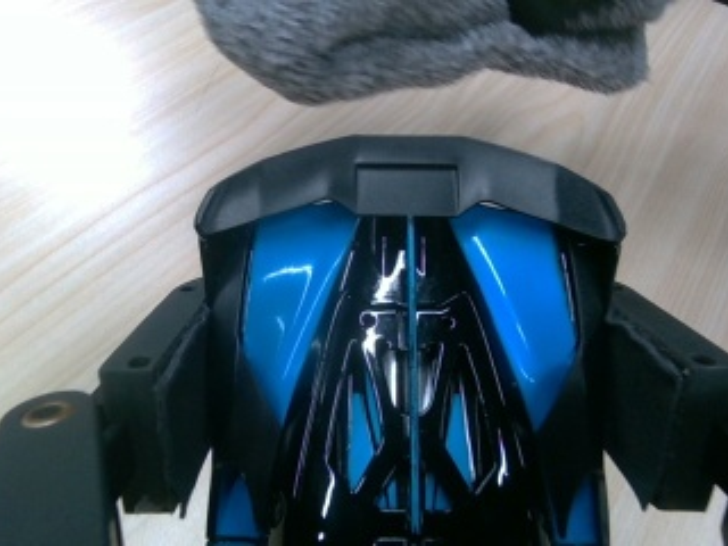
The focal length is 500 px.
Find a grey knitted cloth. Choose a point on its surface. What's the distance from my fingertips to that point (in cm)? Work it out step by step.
Where the fingertips would meet: pixel (390, 306), depth ≈ 11.4 cm
Grey knitted cloth: pixel (328, 51), depth ≈ 15.1 cm
Ahead = object depth − fingertip depth = 15.1 − 11.4 = 3.7 cm
Right of the fingertips ≈ -1.6 cm
Down from the fingertips ≈ -7.6 cm
Total distance = √(ahead² + right² + down²) = √(3.7² + (-1.6)² + (-7.6)²) = 8.6 cm
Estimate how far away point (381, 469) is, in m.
0.07
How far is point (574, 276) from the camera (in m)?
0.07
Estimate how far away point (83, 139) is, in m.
0.24
